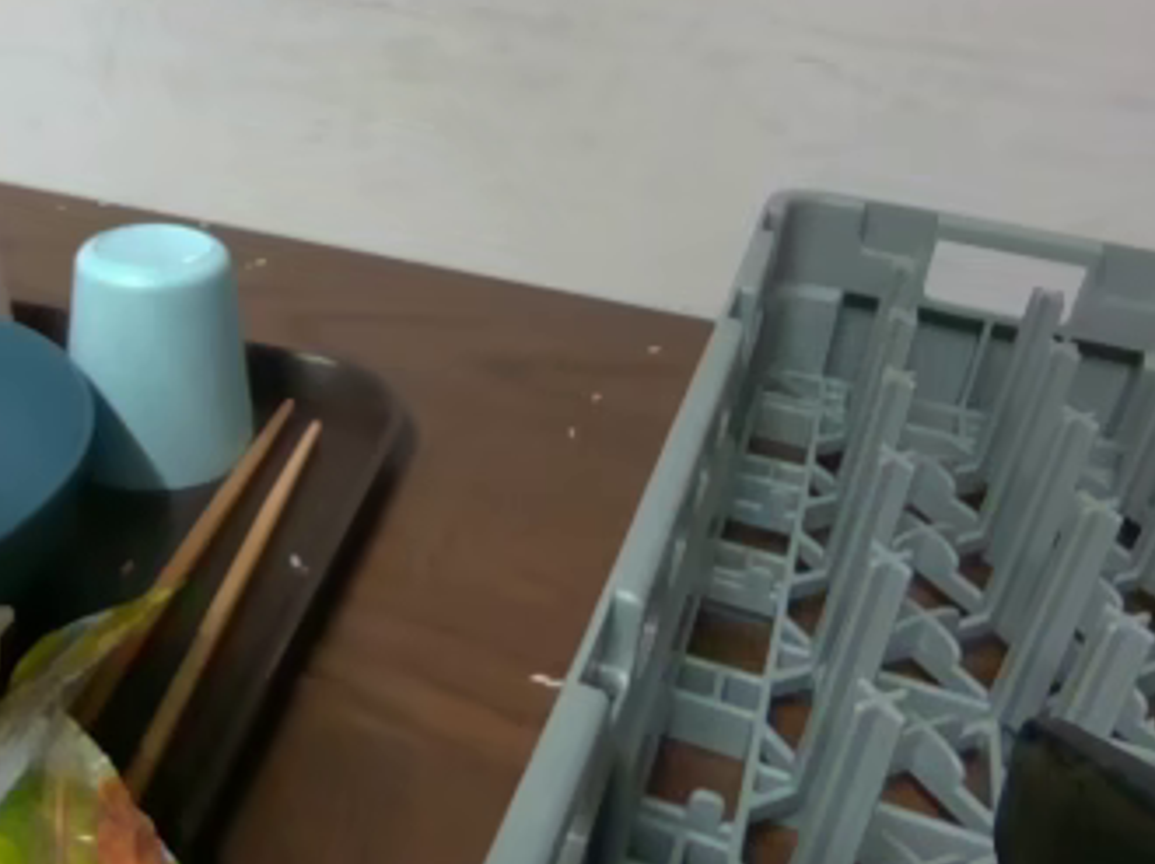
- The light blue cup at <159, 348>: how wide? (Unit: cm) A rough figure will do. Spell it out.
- six centimetres
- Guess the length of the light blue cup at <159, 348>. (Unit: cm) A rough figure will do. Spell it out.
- ten centimetres
